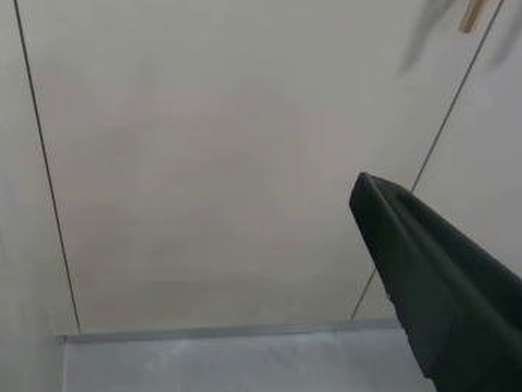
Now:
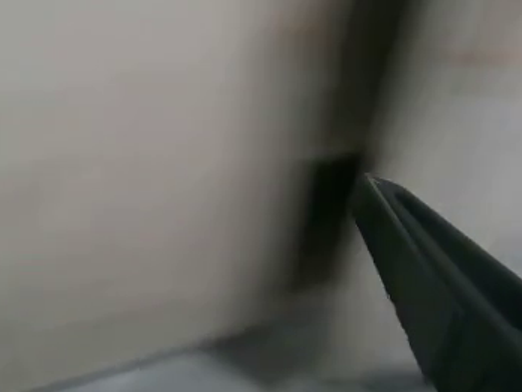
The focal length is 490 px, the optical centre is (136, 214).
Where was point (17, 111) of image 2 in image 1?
[132, 40]
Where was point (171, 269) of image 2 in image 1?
[256, 241]
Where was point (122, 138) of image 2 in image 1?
[236, 88]
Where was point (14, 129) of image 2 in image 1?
[125, 60]
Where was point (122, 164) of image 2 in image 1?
[230, 117]
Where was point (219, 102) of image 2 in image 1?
[353, 64]
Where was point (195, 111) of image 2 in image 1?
[324, 71]
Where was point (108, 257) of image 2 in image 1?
[194, 216]
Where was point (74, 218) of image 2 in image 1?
[167, 167]
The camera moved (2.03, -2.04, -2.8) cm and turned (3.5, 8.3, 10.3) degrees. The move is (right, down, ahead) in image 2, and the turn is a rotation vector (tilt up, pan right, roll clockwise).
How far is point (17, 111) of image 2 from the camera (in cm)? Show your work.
Match in image 1: (132, 40)
Lens distortion: small
Corrected for the turn = (132, 40) rotated by (-3.5, -8.3, -10.3) degrees = (33, 80)
Disparity in y = 80 - 111 = -31 px
Pixels from centre = 80 - 214 = -134 px
Depth = (focal length × move down - pixels from centre × move ahead) / disparity = (490 × (-2.04) - (-134) × (-2.8)) / (-31) = (-999.6 - 375.2) / (-31) = -1374.8 / (-31) = 44.3 cm
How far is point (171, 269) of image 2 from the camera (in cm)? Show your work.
Match in image 1: (256, 241)
Lens distortion: small
Corrected for the turn = (256, 241) rotated by (-3.5, -8.3, -10.3) degrees = (189, 255)
Disparity in x = 189 - 171 = 18 px
Pixels from centre = 189 - 136 = 53 px
Depth = (focal length × move right - pixels from centre × move ahead) / disparity = (490 × 2.03 - 53 × (-2.8)) / 18 = (994.7 - (-148.4)) / 18 = 1143.1 / 18 = 63.5 cm
